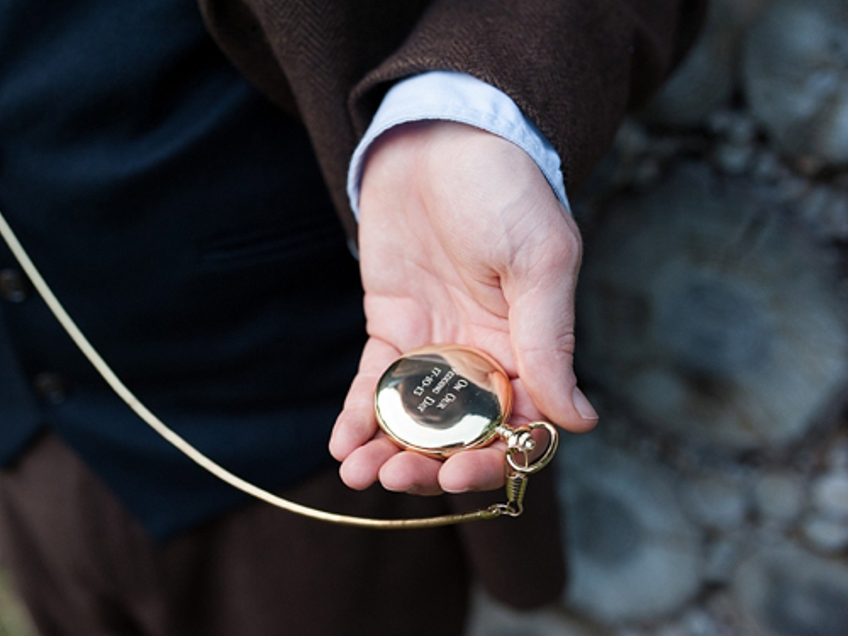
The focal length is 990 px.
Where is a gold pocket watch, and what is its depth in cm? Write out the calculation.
Location: (460, 411)
Edges: (387, 370), (548, 462)
Span in pixels = √((548 − 387)² + (462 − 370)²) = 185 px
Physical span ≈ 6.3 cm
Distance from the camera = focal length × physical span ÷ span in pixels = 990 × 6.3 ÷ 185 = 33.7 cm
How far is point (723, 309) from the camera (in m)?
0.496
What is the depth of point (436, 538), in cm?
49.4
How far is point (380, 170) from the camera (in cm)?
35.0
